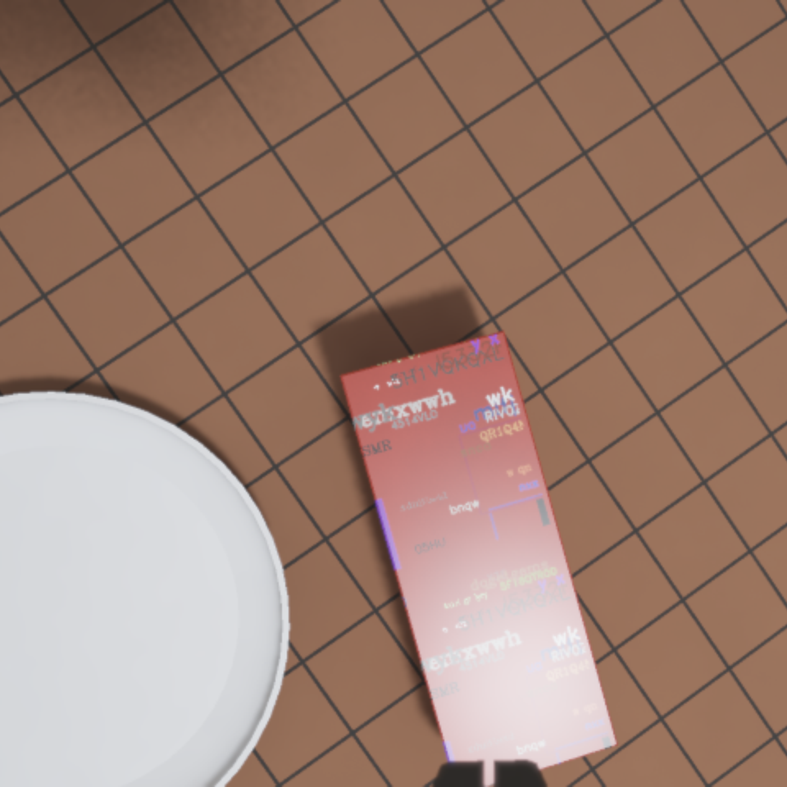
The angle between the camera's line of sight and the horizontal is 89 deg.
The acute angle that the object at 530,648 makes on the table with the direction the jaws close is 75 deg.
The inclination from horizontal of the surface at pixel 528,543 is 0 deg.
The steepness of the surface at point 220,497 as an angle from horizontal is 26 deg.
